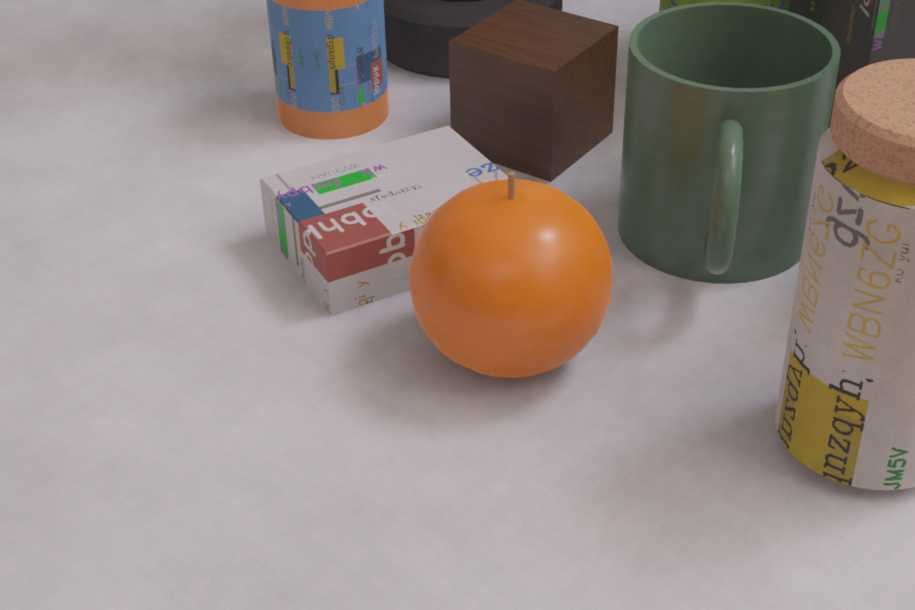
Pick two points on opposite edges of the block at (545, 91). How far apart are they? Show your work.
Physical size ~ 7.9 cm
Opposite edges: (450, 86), (614, 95)
Size in pixels = sqrt((614 - 450)**2 + (95 - 86)**2) = 164 px
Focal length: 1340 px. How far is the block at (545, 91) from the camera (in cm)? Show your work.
Distance = focal length * physical size / size in pixels = 1340 * 7.9 / 164 = 64.5 cm
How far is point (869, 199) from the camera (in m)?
0.389
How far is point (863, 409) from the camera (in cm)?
42.8
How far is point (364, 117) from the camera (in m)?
0.656
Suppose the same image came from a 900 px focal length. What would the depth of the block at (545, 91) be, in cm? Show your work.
Distance = focal length * physical size / size in pixels = 900 * 7.9 / 164 = 43.4 cm
